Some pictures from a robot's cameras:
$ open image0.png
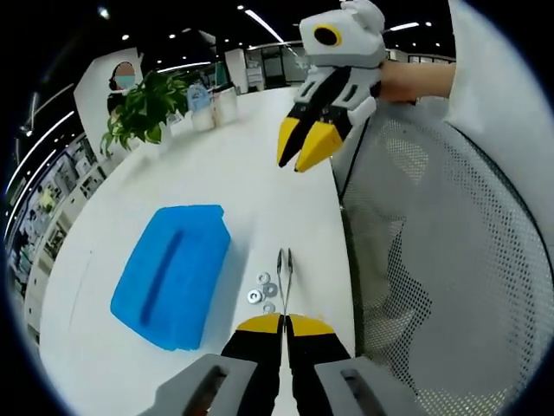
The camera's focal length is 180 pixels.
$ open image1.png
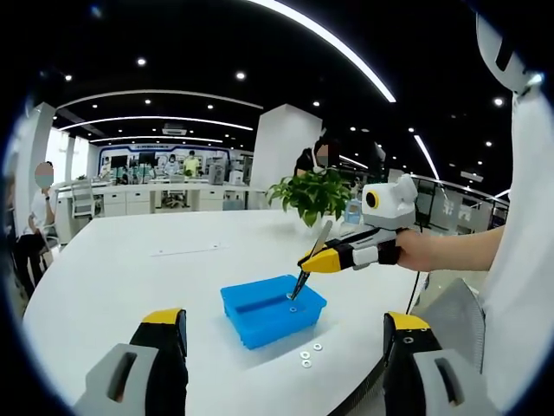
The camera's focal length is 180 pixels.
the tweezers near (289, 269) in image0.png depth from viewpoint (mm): 202
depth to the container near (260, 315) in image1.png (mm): 322
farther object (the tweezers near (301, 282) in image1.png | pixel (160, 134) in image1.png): pixel (160, 134) in image1.png
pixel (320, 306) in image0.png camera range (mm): 170
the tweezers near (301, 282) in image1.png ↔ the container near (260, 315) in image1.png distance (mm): 149
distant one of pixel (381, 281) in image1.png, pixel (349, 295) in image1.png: pixel (381, 281) in image1.png
